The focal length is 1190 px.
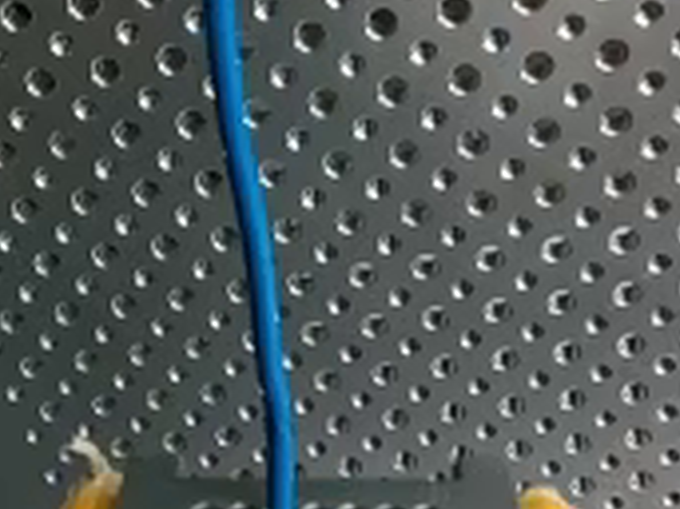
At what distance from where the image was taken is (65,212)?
36.3cm

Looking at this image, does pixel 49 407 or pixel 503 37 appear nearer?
pixel 503 37

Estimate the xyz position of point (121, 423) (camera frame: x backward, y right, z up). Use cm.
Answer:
(-41.2, -7.6, -5.9)

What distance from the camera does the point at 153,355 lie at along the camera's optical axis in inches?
15.58

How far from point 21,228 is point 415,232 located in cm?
12.0

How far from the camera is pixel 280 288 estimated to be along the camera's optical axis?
0.373 meters

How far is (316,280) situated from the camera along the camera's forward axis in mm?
372

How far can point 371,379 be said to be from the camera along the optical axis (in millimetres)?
394

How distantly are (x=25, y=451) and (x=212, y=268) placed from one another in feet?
0.352

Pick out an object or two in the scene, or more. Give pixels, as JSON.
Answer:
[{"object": "blue cable", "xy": [248, 176]}]

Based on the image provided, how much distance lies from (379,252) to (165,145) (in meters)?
0.072

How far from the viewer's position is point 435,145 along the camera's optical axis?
339 mm

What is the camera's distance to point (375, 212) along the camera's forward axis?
354mm

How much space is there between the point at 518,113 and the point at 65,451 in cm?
20.4

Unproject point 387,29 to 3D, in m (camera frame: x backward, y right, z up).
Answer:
(-0.325, 0.013, 0.060)

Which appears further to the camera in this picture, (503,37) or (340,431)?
(340,431)

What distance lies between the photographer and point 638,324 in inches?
14.50

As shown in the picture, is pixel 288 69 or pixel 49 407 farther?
pixel 49 407
